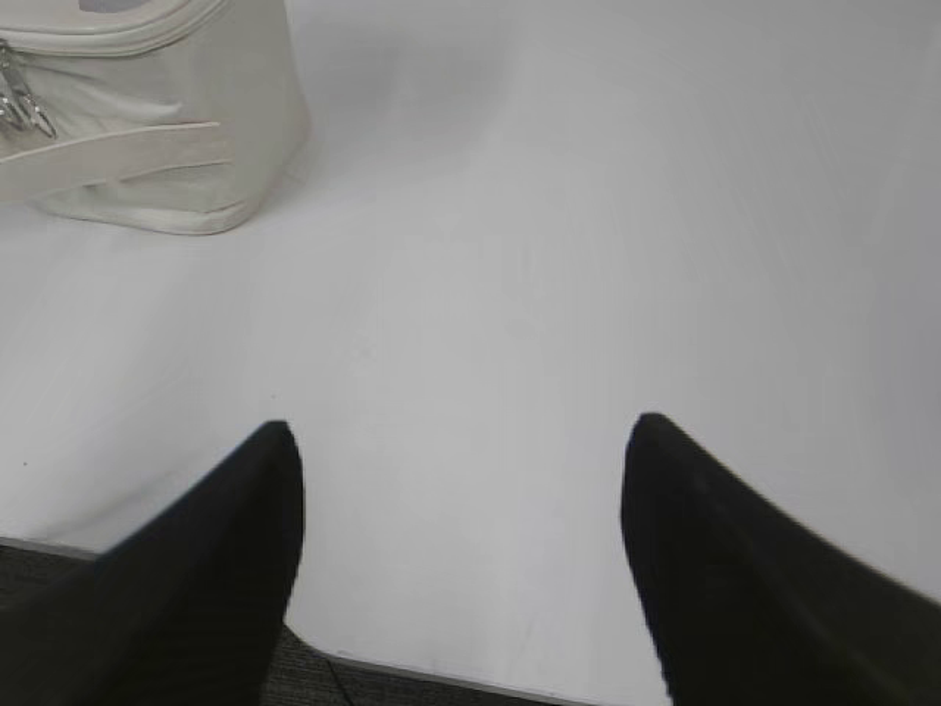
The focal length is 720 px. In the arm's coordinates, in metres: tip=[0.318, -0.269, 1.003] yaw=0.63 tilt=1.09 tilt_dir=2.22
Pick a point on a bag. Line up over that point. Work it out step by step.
Bag: pixel (146, 116)
Where the gripper would land: below the image
Error right in the image: about -0.159 m
Error up in the image: about 0.257 m
Image right, in the arm's axes = (cos(yaw), sin(yaw)) = (cos(0.63), sin(0.63)) = (0.808, 0.589)
Image up, in the arm's axes = (-sin(yaw), cos(yaw)) = (-0.589, 0.808)
Move = error right * image right + error up * image up = -0.159 * (0.808, 0.589) + 0.257 * (-0.589, 0.808) = (-0.280, 0.114) m
New position = tip + move = (0.318, -0.269) + (-0.280, 0.114) = (0.038, -0.155) m
Distance to move = sqrt((-0.280)^2 + 0.114^2) = 0.302 m
Lined up before moving (within 0.02 m)? 0.302 >= 0.02, so no
